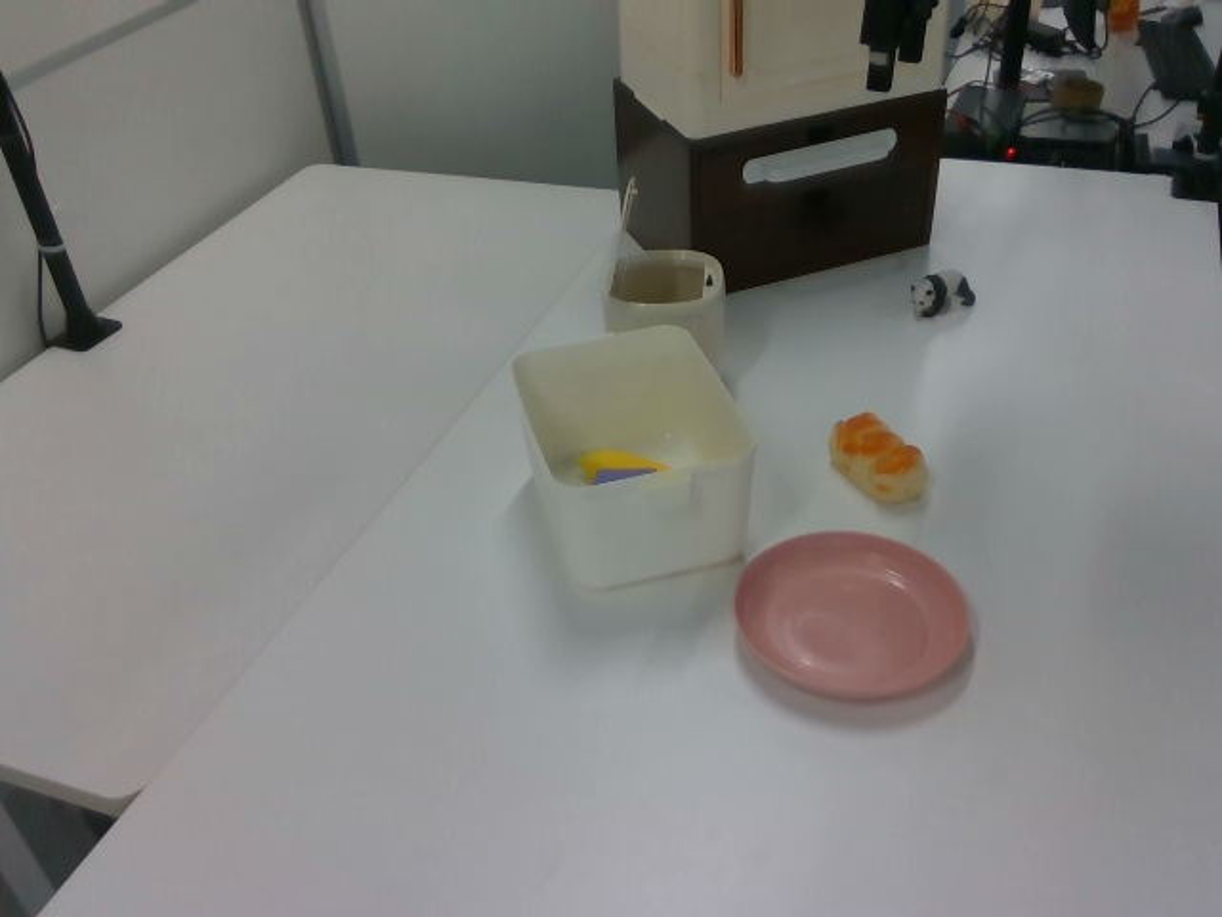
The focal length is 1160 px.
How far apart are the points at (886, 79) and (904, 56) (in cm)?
9.4
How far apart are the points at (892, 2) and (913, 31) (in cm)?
12.6
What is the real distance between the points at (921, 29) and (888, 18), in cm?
12.2
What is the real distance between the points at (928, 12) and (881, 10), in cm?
11.9
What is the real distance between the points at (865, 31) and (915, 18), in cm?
11.9
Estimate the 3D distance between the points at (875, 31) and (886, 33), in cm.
3.1
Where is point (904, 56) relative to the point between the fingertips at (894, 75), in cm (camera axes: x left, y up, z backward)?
-1.6, 2.8, -3.0
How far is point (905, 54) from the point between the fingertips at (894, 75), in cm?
4.4
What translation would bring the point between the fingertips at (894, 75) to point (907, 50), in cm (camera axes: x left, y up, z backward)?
-1.9, 3.2, -2.5
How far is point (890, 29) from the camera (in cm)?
99.5
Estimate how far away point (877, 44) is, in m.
1.003
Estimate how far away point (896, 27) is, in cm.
101.4
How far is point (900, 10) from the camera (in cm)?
102.6
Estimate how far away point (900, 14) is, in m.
1.014
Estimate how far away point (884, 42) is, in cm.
99.8
